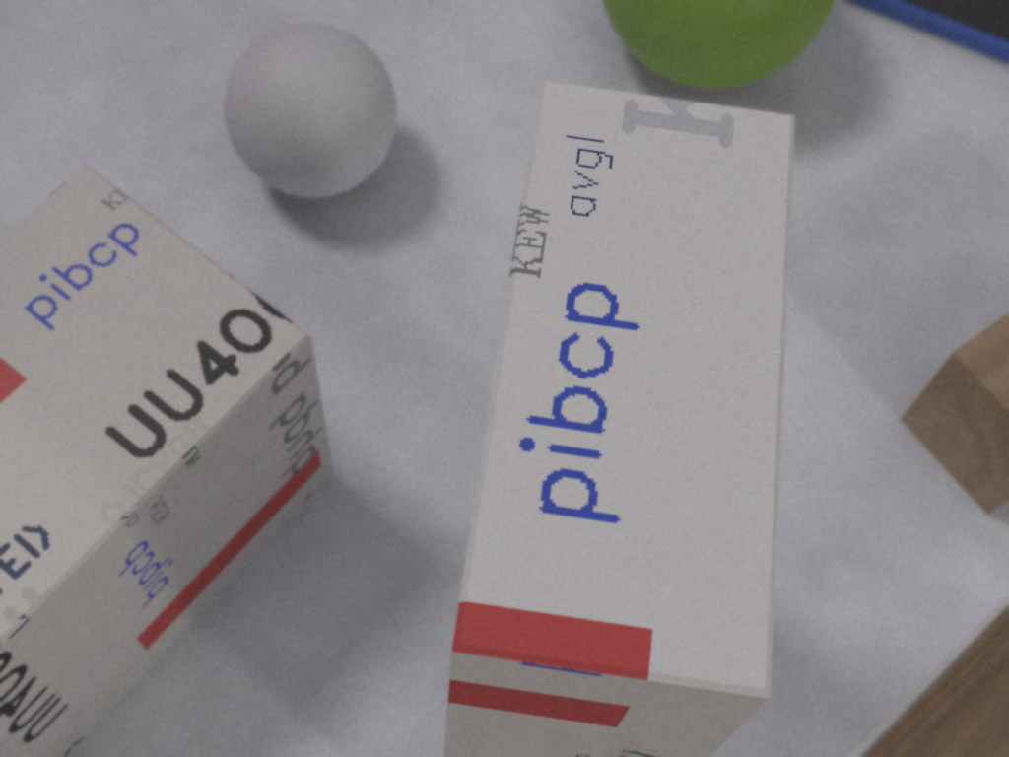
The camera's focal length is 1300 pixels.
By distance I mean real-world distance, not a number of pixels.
the spot at <975, 137> / the spot at <720, 490> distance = 29 cm.
d(the spot at <318, 418>, the spot at <692, 261>) = 15 cm.
the spot at <793, 0> z distance from camera = 36 cm.
estimated 3D distance, the spot at <527, 740> to the ball at pixel <310, 109> = 20 cm.
the ball at pixel <310, 109> observed depth = 34 cm.
farther from camera (the spot at <720, 490> vs the spot at <94, 173>) = The spot at <94, 173>.
depth reading for the spot at <318, 418> = 31 cm.
the spot at <692, 261> depth estimate = 17 cm.
